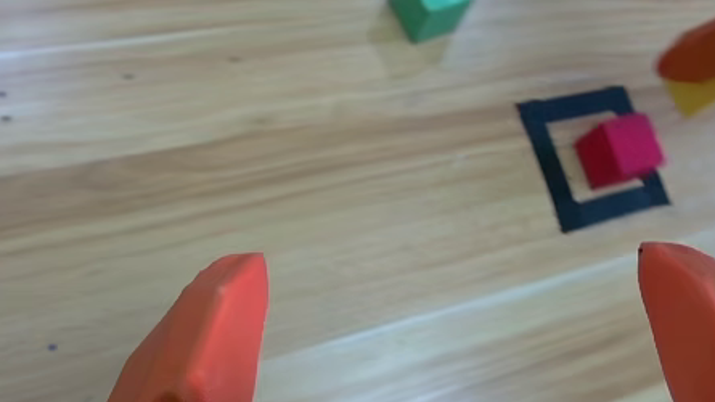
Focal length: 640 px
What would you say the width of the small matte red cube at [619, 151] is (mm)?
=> 54 millimeters
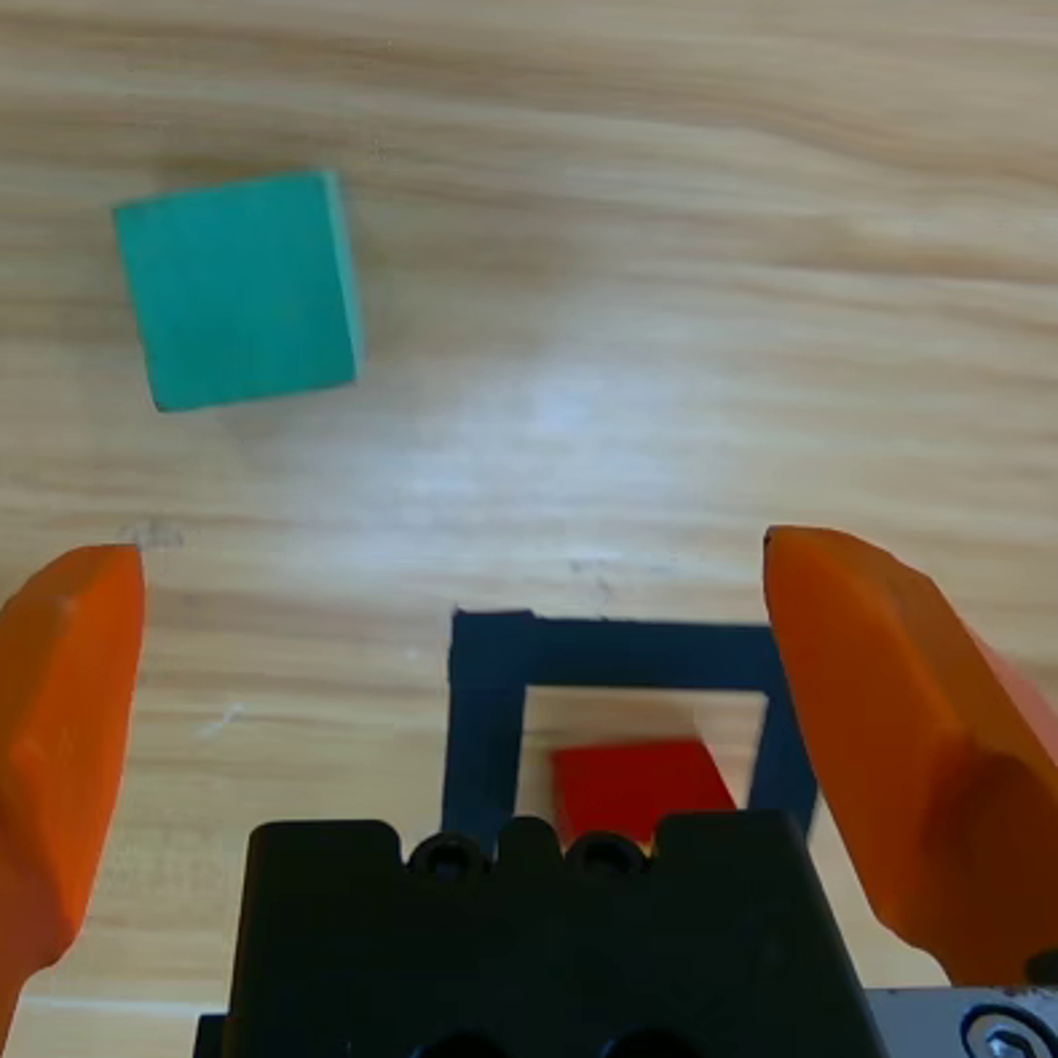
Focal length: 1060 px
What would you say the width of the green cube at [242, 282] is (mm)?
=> 42 millimeters
